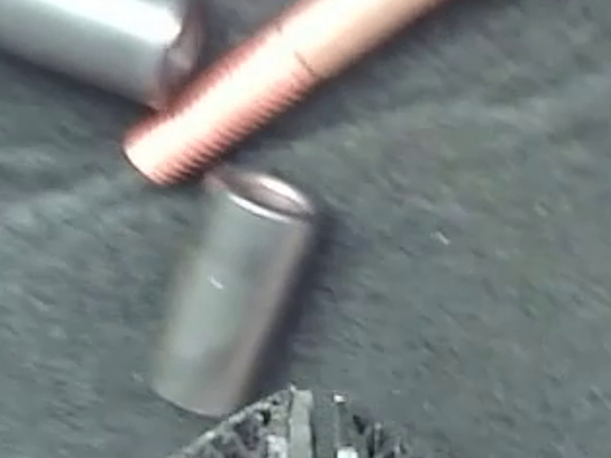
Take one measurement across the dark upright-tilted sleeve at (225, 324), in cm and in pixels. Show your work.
Physical size ~ 4.3 cm
Endpoints: (198, 414), (271, 177)
Size in pixels = sqrt((271 - 198)**2 + (414 - 177)**2) = 248 px
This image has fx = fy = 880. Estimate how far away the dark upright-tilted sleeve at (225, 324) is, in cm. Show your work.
Depth = focal length * physical size / size in pixels = 880 * 4.3 / 248 = 15.3 cm
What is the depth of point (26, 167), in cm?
14.8
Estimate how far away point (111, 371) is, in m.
0.161
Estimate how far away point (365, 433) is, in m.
0.121
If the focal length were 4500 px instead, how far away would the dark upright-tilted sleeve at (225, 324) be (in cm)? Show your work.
Depth = focal length * physical size / size in pixels = 4500 * 4.3 / 248 = 78.0 cm
